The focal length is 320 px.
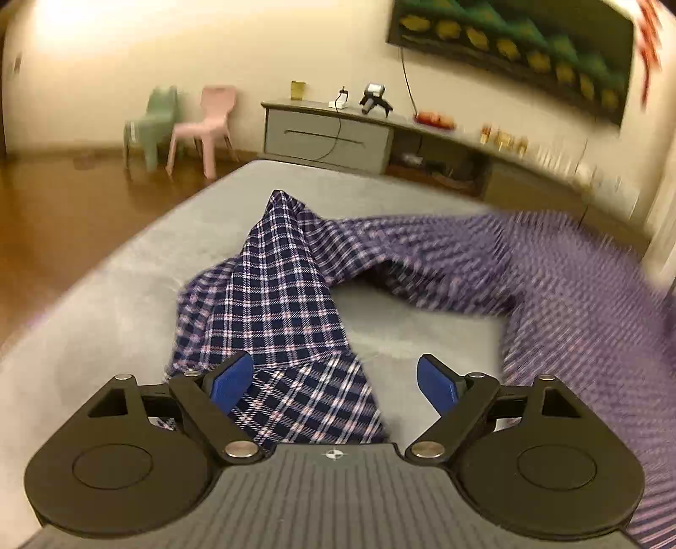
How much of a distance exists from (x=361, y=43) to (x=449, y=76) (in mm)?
505

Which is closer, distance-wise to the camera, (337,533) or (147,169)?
(337,533)

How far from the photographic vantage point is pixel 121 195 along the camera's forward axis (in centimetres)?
137.0

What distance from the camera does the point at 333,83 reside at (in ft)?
5.011

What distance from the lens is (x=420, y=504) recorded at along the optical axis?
0.149ft

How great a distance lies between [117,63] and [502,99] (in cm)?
274.1

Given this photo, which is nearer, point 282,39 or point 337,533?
point 337,533

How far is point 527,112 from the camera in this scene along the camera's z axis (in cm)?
132.4

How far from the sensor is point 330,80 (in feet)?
4.995

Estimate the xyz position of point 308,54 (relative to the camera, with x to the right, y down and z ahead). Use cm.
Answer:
(-16.7, -130.2, 145.0)

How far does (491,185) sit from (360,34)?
3.531 feet

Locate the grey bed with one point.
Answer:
[105,304]

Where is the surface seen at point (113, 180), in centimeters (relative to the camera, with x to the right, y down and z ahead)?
(-137.7, -64.0, 152.0)

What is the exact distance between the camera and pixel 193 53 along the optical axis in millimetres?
1514

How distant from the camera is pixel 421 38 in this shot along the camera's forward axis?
1.203m

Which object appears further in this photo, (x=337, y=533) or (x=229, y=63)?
(x=229, y=63)

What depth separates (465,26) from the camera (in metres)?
1.094

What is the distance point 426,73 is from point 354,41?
43.1cm
